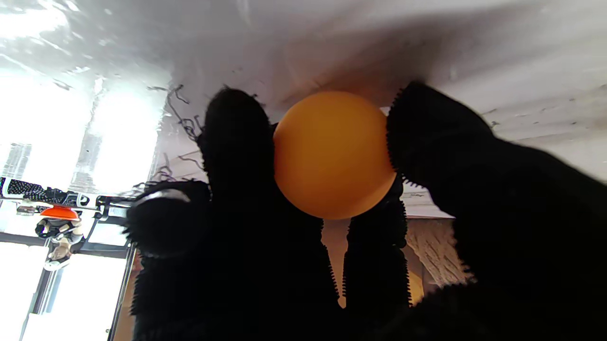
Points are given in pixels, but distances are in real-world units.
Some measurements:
- est. distance point (x=150, y=56) to point (x=121, y=250): 12.8 feet
- point (x=59, y=228) depth value: 8.9 feet
- which farther point (x=150, y=56) vs point (x=102, y=293): point (x=102, y=293)
- farther one between point (x=121, y=250) and point (x=91, y=13): point (x=121, y=250)
- camera range to point (x=313, y=49): 0.2 feet
- estimated depth of point (x=73, y=283): 9.6 feet
- point (x=91, y=13) / point (x=102, y=293) distance: 13.2 feet
